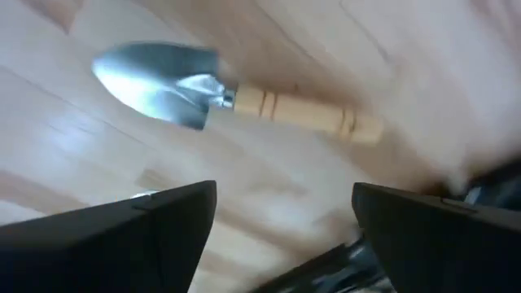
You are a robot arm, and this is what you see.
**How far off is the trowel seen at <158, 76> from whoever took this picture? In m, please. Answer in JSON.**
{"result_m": 0.158}

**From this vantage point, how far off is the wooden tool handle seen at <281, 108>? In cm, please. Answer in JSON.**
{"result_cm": 17.2}

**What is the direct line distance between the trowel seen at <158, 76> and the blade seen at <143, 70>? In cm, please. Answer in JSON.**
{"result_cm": 0.9}

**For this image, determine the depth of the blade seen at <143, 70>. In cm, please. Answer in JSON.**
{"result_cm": 15.6}

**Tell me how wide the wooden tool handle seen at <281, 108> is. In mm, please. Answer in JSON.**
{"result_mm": 17}

